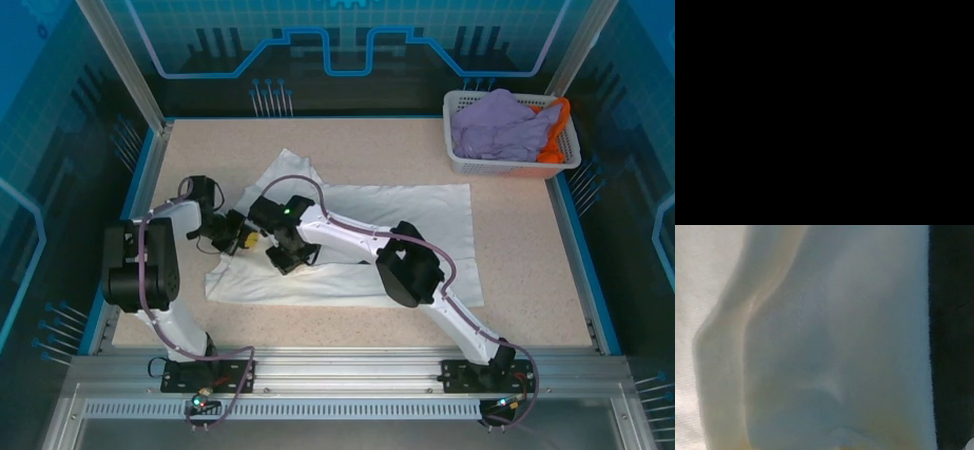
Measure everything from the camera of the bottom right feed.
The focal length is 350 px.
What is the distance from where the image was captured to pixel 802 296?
8.9cm

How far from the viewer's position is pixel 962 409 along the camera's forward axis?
0.320 ft

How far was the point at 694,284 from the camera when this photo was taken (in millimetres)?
93

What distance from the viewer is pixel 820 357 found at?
0.094m

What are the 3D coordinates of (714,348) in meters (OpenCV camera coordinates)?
(-0.031, 0.003, 0.097)

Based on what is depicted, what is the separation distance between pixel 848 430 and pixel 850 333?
2.8 cm

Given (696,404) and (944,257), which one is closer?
(944,257)

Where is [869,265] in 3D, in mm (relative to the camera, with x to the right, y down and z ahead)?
(11, -18, 87)

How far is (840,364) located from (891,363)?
0.53 inches

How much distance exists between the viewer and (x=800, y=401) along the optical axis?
0.098 m

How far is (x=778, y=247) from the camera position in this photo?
0.086 meters

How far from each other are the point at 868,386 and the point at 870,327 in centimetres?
1.6

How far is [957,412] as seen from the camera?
0.098m

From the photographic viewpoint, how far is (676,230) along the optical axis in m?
0.088

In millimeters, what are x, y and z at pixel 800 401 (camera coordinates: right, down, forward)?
(-7, 18, 99)

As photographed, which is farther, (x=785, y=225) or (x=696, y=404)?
(x=696, y=404)

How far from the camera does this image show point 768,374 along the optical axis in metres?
0.097

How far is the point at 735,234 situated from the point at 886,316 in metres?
0.043
